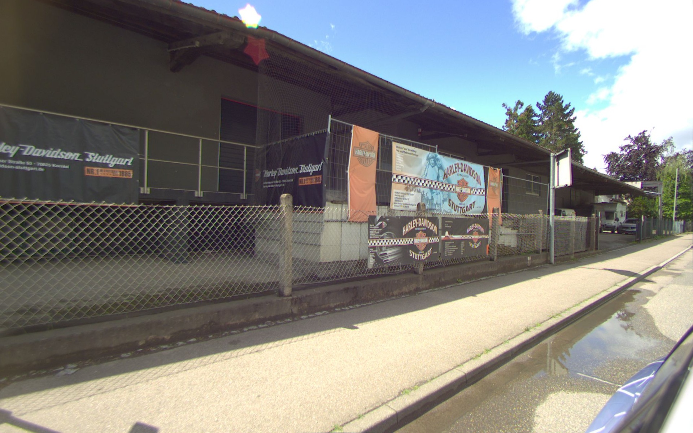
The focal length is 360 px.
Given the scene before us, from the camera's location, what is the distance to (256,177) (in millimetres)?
6745

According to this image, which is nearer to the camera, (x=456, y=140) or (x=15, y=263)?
(x=15, y=263)

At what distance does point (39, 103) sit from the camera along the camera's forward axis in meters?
6.92

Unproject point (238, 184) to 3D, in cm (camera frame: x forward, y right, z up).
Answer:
(1002, -289, 76)

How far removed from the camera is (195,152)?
29.3 feet

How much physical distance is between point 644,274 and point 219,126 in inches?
476

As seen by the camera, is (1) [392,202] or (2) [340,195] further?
(1) [392,202]

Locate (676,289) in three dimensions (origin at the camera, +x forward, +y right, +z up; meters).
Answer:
(8.11, 7.59, -1.67)

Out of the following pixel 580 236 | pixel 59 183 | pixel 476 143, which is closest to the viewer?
pixel 59 183

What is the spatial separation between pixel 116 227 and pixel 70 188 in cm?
206

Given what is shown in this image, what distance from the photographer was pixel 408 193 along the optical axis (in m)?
8.01

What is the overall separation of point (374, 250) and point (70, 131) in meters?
5.36

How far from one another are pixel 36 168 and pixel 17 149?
1.15ft

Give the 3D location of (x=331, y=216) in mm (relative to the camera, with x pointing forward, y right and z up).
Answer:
(6528, -180, -74)

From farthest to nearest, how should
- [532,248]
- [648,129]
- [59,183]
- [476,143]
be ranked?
[648,129] > [476,143] > [532,248] > [59,183]

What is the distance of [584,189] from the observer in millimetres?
36227

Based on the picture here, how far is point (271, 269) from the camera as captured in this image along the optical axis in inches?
276

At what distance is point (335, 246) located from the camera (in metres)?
6.54

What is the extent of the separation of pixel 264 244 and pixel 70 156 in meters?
3.77

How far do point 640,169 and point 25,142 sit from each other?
267 feet

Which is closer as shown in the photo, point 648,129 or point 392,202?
point 392,202

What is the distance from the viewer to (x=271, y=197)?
745 cm

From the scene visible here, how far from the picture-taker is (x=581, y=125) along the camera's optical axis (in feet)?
189
